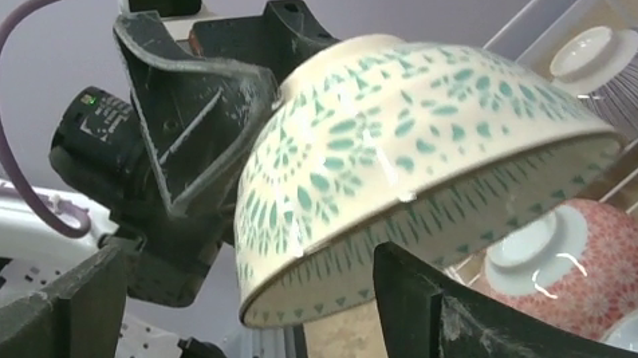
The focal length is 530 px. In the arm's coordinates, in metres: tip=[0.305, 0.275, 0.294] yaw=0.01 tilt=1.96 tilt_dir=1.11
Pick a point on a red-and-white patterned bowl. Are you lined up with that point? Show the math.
Red-and-white patterned bowl: pixel (587, 263)
Spot straight below the gripper: (248, 251)
Error right in the image ~ 0.080 m
Error up in the image ~ 0.136 m (measured parallel to the ground, though from here the point appears below the landing spot)
Image right, in the arm's axes = (cos(yaw), sin(yaw)) = (cos(0.01), sin(0.01)) = (1.000, 0.010)
Image up, in the arm's axes = (-sin(yaw), cos(yaw)) = (-0.010, 1.000)
Move = error right * image right + error up * image up = 0.080 * (1.000, 0.010) + 0.136 * (-0.010, 1.000) = (0.079, 0.137) m
Target = tip + move = (0.305, 0.275) + (0.079, 0.137) = (0.384, 0.412) m
Distance to move = sqrt(0.079**2 + 0.137**2) = 0.158 m
Lined up (within 0.02 m)? 0.158 >= 0.02, so no
